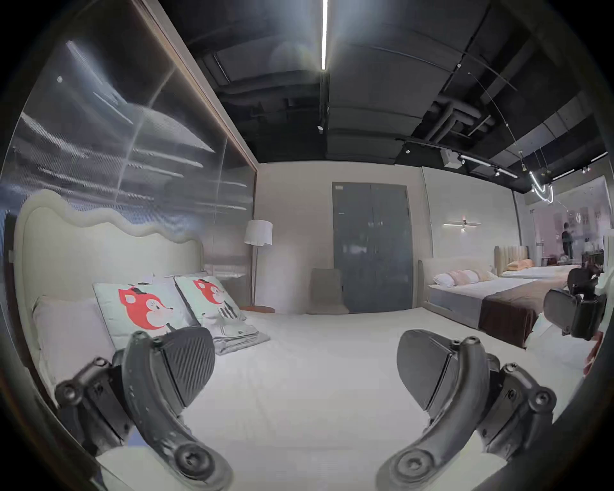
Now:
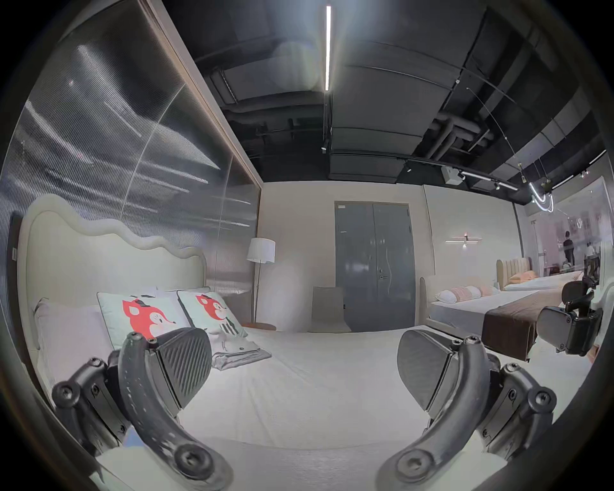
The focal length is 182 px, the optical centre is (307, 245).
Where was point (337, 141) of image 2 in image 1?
[334, 121]
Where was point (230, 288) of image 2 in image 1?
[228, 271]
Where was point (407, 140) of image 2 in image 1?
[406, 121]
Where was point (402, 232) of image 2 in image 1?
[400, 214]
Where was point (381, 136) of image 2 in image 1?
[380, 116]
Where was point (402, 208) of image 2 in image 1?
[400, 190]
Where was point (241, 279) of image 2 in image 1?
[238, 262]
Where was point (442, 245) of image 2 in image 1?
[440, 228]
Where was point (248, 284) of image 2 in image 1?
[245, 267]
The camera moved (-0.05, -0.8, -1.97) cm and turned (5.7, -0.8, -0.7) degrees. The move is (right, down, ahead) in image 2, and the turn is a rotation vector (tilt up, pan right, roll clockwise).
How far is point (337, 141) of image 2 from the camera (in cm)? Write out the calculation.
In image 1: (334, 121)
Lens distortion: too large to triangulate
Depth by eye ≈ 227.7 cm
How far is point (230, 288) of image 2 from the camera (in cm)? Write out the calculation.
In image 1: (228, 271)
Lens distortion: small
Without the rotation = (228, 271) rotated by (-5.7, 0.8, 0.7) degrees = (229, 289)
Parallax in x = 229 − 230 = -1 px, too small to triangulate
Depth by eye ≈ 213.3 cm
